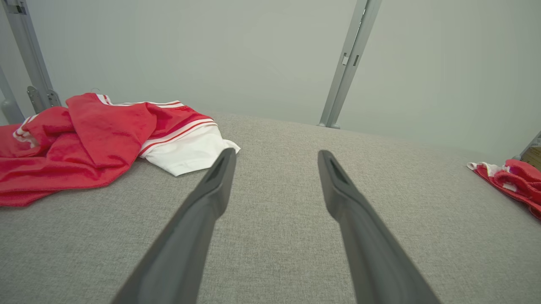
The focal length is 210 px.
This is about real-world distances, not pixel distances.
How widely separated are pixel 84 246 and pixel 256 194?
0.522 feet

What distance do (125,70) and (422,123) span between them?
97.8cm

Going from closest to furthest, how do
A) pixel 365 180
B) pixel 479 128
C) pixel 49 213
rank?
pixel 49 213 → pixel 365 180 → pixel 479 128

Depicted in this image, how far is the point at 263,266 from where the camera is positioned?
0.576 ft

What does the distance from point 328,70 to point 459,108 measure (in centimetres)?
48.9

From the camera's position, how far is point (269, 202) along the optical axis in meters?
0.23

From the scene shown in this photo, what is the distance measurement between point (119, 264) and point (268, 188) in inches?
6.09

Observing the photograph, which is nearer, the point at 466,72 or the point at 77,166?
the point at 77,166

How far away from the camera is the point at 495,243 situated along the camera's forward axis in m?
0.23

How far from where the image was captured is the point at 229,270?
0.17 m

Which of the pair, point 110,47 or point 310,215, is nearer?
point 310,215

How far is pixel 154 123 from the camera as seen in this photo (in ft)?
0.86

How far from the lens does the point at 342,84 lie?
66.6 centimetres

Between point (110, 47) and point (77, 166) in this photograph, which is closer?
point (77, 166)

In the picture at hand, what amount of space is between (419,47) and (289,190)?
645 millimetres

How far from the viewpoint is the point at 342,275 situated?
0.18 m

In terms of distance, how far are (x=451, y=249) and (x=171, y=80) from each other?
0.68 m

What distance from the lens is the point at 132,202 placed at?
0.20 metres

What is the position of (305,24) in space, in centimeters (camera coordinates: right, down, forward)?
(9.6, -32.8, 54.8)

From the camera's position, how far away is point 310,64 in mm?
615

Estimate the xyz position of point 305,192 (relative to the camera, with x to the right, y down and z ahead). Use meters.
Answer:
(0.044, 0.057, 0.254)

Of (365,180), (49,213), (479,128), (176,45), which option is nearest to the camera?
(49,213)

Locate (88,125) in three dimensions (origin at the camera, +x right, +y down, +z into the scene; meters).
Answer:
(-0.207, -0.024, 0.228)
